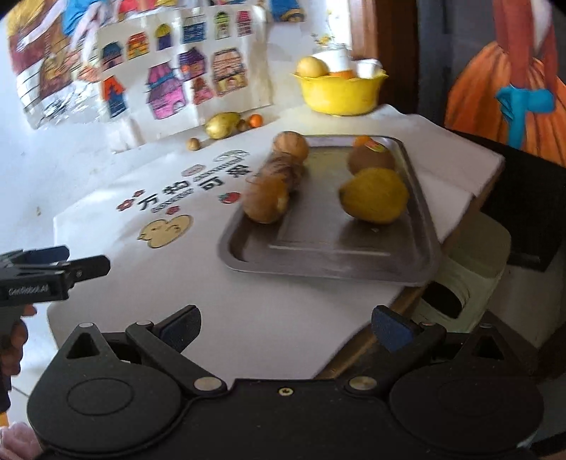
Say the depth of the metal tray at x=421, y=226.
Estimated at 23.3 centimetres.
Let me know the depth of the point at x=237, y=248.
Roughly 24.8 centimetres.
Tell me if the point at x=134, y=69 is beyond 20 centimetres from the camera.
Yep
Which is the more distant of the point at x=481, y=343 and the point at x=383, y=115?
The farther one is the point at x=383, y=115.
the camera and the point at x=170, y=99 more than 77 centimetres apart?
Nope
Quick one: the point at x=260, y=31 or the point at x=451, y=125, which is farther out from the camera?
The point at x=451, y=125 is the farther one.
